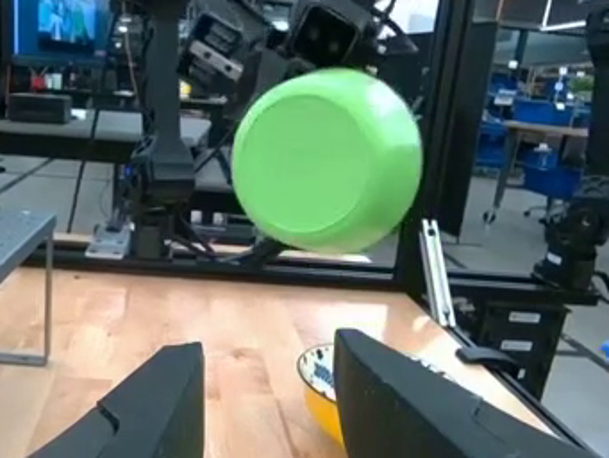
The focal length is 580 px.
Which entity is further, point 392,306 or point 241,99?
point 392,306

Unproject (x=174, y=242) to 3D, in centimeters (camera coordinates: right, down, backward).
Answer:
(-18.3, 1.9, -79.3)

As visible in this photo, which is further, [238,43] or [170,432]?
[238,43]

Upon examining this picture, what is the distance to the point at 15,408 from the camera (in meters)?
0.415

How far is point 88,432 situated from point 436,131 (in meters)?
0.760

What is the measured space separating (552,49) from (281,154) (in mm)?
5551

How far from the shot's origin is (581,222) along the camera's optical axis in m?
0.896

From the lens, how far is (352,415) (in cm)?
9.6

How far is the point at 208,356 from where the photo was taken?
558mm

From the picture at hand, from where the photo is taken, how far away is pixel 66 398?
0.445m

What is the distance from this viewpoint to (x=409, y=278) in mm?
823

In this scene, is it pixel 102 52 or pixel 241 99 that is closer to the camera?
pixel 241 99

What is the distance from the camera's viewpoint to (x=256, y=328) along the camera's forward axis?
640mm

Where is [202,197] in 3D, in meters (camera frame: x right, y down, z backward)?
(-0.203, -0.062, -1.130)

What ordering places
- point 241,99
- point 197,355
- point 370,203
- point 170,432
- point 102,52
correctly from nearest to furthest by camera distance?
point 170,432 < point 197,355 < point 370,203 < point 241,99 < point 102,52

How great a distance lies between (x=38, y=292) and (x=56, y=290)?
0.069ft

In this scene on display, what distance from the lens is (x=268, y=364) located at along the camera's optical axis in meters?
0.562

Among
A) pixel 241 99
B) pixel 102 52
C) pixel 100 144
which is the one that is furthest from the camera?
pixel 102 52

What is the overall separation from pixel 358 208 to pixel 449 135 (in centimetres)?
46.5

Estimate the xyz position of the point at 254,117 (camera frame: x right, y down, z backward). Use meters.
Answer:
(-0.033, -0.072, -0.376)

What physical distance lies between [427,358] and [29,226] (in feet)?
1.394

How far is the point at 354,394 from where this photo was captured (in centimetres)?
9.5

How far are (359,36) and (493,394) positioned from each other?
1.141 feet
